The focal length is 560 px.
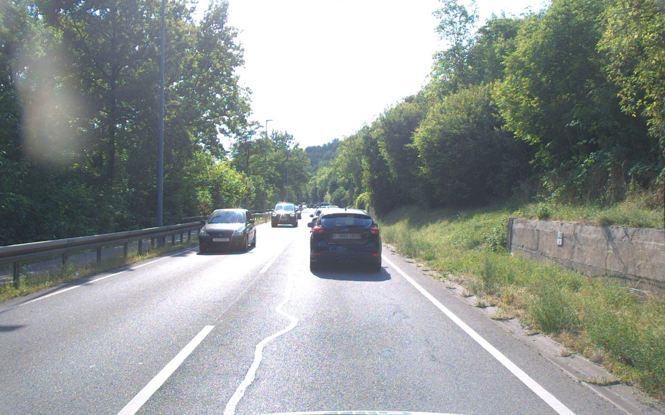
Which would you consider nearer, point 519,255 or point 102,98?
point 519,255

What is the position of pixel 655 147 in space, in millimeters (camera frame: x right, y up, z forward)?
(6878, 1179, 12111)

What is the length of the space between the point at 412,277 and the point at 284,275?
2.86 meters

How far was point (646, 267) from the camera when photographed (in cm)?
848

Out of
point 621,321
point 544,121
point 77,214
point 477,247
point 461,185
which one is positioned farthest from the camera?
point 461,185

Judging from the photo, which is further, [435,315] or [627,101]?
[627,101]

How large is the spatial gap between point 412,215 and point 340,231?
22.2 metres

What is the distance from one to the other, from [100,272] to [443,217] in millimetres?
17698

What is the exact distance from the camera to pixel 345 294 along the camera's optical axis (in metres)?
9.81

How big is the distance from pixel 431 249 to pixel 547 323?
8.77m

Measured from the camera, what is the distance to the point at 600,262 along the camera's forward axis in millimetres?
9843

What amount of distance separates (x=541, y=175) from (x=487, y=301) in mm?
12576

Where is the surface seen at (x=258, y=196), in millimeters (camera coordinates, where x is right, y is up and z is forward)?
(-10873, 1049, 76780)

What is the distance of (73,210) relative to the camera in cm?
2087

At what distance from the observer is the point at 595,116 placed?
15.4m

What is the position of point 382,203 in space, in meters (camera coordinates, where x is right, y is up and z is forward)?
(3.64, 0.02, 45.26)

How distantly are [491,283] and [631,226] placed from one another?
2.60 meters

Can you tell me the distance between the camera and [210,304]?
28.4ft

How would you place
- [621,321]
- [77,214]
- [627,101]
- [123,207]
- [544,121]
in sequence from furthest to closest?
1. [123,207]
2. [77,214]
3. [544,121]
4. [627,101]
5. [621,321]

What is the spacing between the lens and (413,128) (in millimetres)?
35316

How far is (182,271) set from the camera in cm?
1328

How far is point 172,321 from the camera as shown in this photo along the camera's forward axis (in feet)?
24.6
